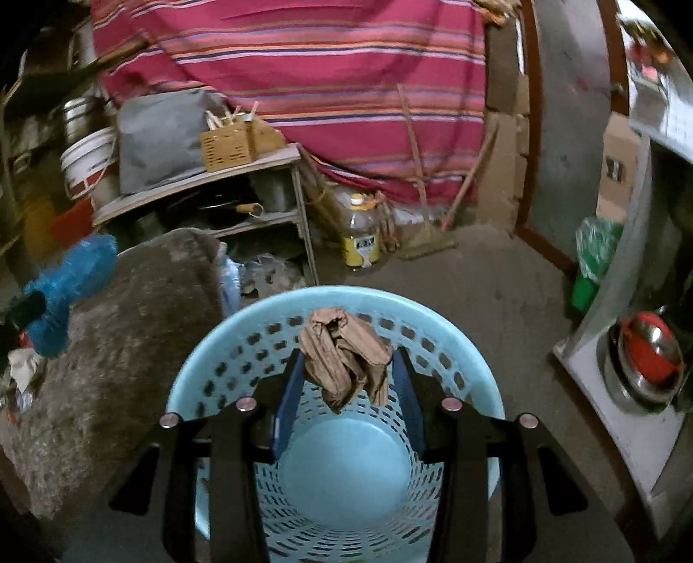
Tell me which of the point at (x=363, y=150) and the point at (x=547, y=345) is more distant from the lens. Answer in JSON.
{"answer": "point at (x=363, y=150)"}
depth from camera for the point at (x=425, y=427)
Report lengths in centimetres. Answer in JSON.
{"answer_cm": 6.8}
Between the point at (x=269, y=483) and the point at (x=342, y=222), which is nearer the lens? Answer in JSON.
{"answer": "point at (x=269, y=483)"}
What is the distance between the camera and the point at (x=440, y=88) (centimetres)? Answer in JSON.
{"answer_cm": 97.4}
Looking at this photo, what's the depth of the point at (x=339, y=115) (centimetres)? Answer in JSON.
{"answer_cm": 98.1}
